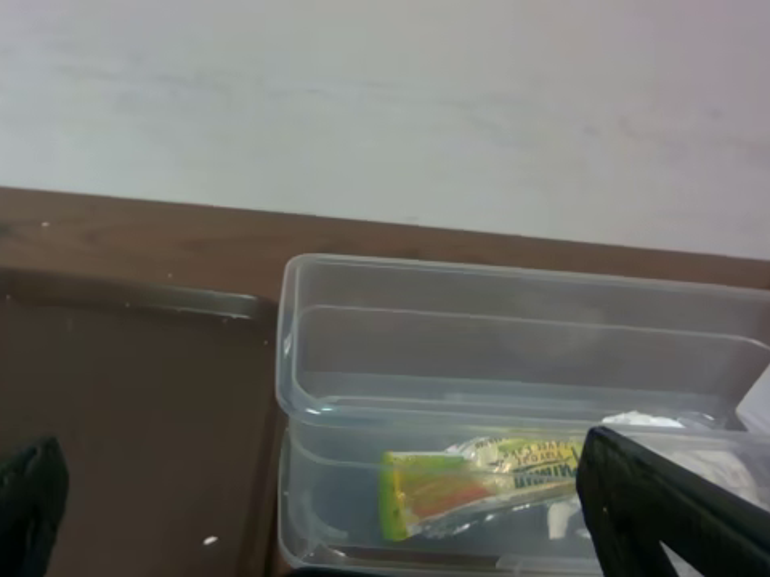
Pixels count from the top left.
[INFO] fingertip move to the yellow-green wrapper at (493, 483) (centimeters; use signs: + is right and up and forward): [9, -13, 13]
